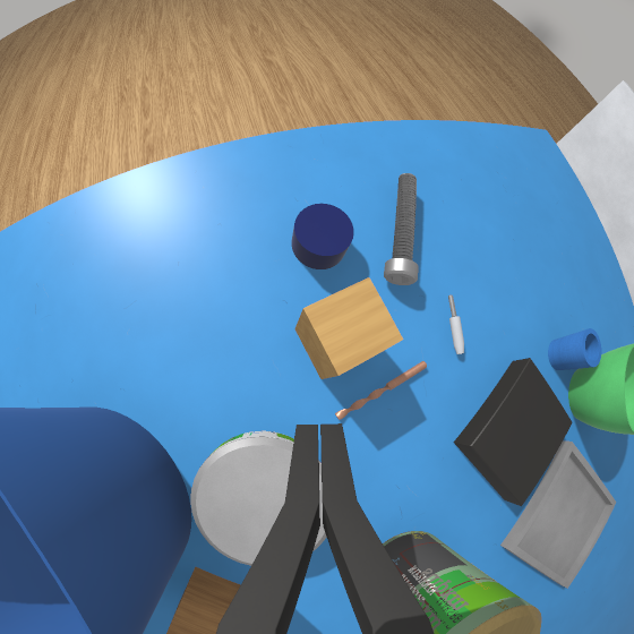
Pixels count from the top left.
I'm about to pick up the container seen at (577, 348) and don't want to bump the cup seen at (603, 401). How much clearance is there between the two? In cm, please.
0.4 centimetres

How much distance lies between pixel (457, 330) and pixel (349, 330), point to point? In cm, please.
10.9 centimetres

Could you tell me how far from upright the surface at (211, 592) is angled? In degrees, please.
0°

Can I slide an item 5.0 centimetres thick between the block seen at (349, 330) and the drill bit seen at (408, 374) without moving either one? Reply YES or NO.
NO

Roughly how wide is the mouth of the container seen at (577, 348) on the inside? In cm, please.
2.5 centimetres

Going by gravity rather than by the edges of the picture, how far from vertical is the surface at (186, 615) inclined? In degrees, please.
90°

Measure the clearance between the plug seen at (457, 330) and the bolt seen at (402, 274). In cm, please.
3.3 centimetres

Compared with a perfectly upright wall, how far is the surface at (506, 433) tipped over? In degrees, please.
90°

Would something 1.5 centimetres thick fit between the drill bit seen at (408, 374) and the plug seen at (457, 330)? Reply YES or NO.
YES

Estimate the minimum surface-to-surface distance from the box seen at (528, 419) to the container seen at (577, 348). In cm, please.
3.5 centimetres

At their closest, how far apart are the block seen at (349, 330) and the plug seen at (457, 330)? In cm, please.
6.6 centimetres

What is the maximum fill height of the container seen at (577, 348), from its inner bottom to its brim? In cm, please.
3.9 centimetres

